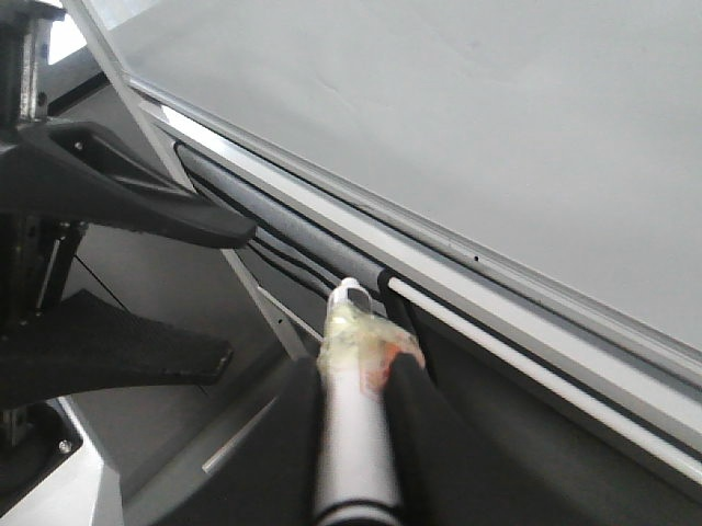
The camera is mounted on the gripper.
Tell me the depth offset from pixel (350, 107) to pixel (315, 236). Answer: 20.2 cm
How far back from the lens is pixel (199, 27)? Answer: 39.9 cm
If I'm looking through this camera, how far away is pixel (296, 255)? Answer: 57.9 cm
For the log: distance between pixel (315, 236) and pixel (325, 345)? Answer: 39.0 cm
So how far away from us is pixel (291, 219) in this picture? Answer: 53.0 cm
How far is pixel (291, 219) away from pixel (296, 255)? Answer: 6.1 cm
